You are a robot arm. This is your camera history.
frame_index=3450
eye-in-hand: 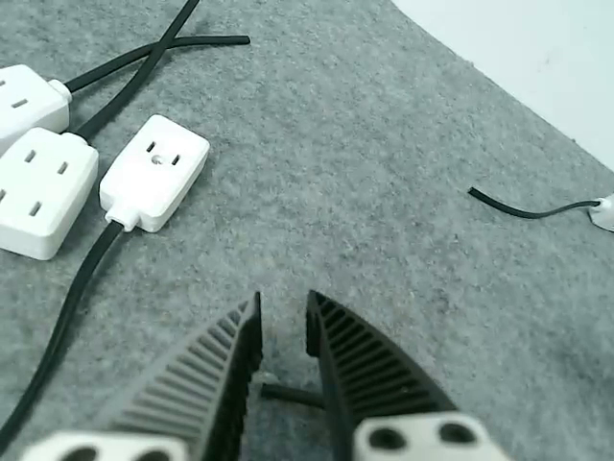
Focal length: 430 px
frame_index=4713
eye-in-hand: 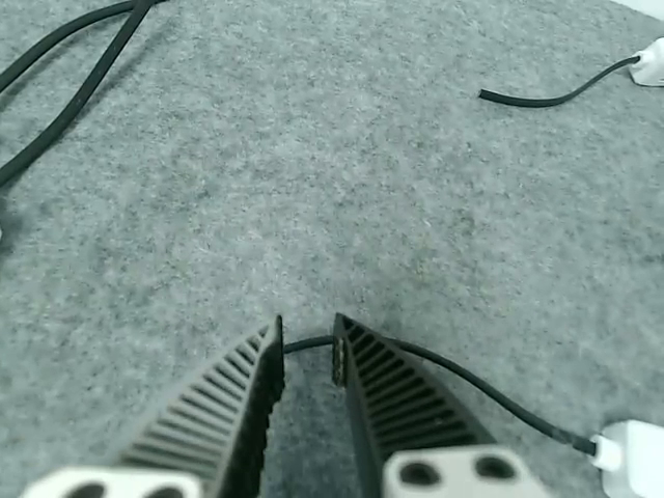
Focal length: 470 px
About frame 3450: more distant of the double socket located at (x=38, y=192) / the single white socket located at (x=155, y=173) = single white socket
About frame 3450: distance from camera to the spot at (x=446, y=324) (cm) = 22
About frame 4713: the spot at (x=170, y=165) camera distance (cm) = 19
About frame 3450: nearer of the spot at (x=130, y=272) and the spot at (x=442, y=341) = spot at (x=130, y=272)
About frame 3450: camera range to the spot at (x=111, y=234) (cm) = 16
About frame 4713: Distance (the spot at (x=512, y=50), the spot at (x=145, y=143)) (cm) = 21
